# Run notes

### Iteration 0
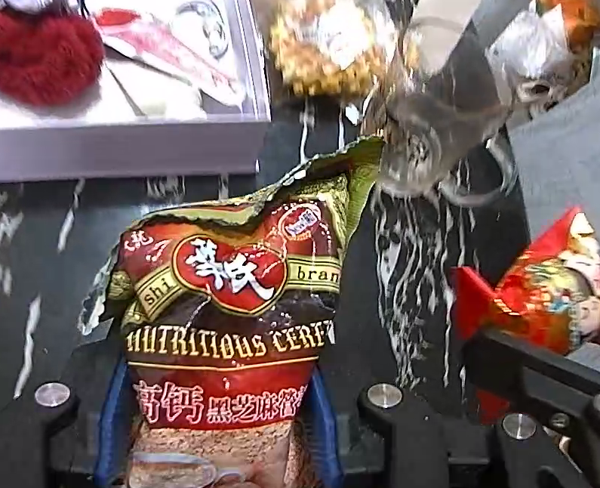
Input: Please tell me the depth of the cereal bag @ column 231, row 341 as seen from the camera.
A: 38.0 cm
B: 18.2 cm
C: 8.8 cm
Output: C

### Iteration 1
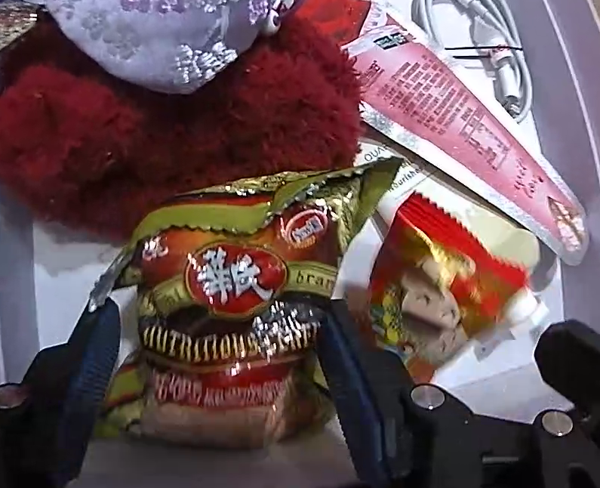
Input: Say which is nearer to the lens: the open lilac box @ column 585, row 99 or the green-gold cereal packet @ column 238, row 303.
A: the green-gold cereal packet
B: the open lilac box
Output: A
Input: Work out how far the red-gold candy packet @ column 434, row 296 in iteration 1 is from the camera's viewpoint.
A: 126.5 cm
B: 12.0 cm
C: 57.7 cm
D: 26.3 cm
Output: B
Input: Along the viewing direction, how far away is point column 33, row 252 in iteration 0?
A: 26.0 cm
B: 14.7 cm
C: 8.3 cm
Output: A
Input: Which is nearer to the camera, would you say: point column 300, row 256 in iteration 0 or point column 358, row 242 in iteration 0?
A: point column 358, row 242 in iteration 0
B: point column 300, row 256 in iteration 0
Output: B
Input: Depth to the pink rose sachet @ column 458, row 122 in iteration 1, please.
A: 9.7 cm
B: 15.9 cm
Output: B
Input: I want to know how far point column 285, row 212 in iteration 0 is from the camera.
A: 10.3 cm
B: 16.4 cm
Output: A
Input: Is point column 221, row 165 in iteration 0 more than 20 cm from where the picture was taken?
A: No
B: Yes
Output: B
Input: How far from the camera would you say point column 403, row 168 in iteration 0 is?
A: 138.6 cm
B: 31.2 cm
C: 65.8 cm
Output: B
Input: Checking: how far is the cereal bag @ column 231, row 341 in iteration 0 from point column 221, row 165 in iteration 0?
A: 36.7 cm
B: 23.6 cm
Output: B
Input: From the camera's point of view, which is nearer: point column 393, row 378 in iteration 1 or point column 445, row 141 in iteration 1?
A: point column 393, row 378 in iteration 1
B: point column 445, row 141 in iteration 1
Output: A
